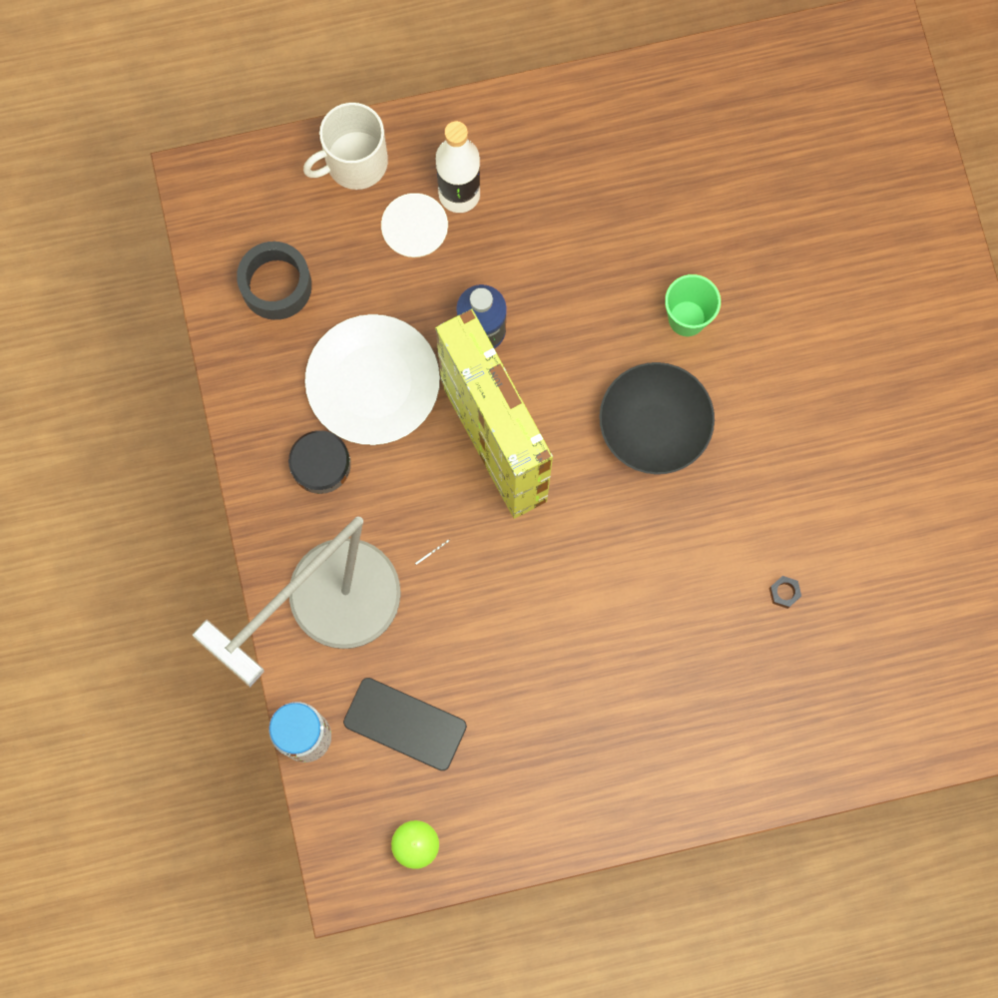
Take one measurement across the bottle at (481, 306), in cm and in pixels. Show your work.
Actual size ≈ 7.5 cm
Edges: (464, 291), (505, 327)
Apparent size = √((505 - 464)² + (327 - 291)²) = 55 px
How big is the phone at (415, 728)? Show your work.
Actual size ≈ 15.8 cm
Edges: (352, 700), (458, 747)
Apparent size = √((458 - 352)² + (747 - 700)²) = 116 px
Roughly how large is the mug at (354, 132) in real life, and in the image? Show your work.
Actual size ≈ 11.9 cm
Edges: (340, 184), (362, 104)
Apparent size = √((362 - 340)² + (184 - 104)²) = 83 px
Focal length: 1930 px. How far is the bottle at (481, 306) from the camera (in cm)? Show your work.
Depth = focal length · actual size / apparent size = 1930 · 7.5 / 55 = 263.2 cm
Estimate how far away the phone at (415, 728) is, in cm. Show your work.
Depth = focal length · actual size / apparent size = 1930 · 15.8 / 116 = 262.9 cm
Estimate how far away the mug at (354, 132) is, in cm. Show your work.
Depth = focal length · actual size / apparent size = 1930 · 11.9 / 83 = 276.7 cm
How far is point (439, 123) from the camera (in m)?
2.810
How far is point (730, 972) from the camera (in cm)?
333.2
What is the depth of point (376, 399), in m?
2.724
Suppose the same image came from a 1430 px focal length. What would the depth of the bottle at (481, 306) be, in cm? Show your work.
Depth = focal length · actual size / apparent size = 1430 · 7.5 / 55 = 195.0 cm
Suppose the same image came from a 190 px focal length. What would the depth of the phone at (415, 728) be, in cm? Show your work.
Depth = focal length · actual size / apparent size = 190 · 15.8 / 116 = 25.9 cm
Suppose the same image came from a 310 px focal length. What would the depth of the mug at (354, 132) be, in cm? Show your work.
Depth = focal length · actual size / apparent size = 310 · 11.9 / 83 = 44.4 cm
